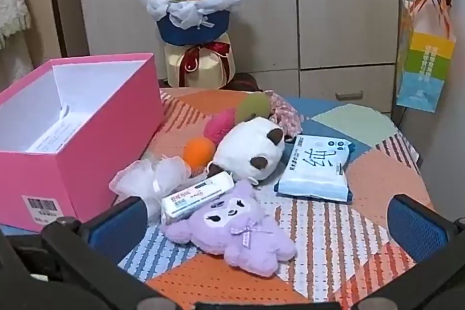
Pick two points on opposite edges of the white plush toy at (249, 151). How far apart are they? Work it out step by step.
Actual size ≈ 6.8 cm
Endpoints: (223, 138), (276, 165)
Size in the image = √((276 − 223)² + (165 − 138)²) = 59 px
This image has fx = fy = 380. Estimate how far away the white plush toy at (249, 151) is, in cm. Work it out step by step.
Depth = focal length × actual size ÷ size in the image = 380 × 6.8 ÷ 59 = 43.8 cm
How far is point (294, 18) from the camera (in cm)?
116.6
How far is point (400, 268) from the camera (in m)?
0.306
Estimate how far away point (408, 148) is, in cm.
53.6
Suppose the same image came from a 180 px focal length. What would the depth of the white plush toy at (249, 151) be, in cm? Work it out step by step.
Depth = focal length × actual size ÷ size in the image = 180 × 6.8 ÷ 59 = 20.7 cm
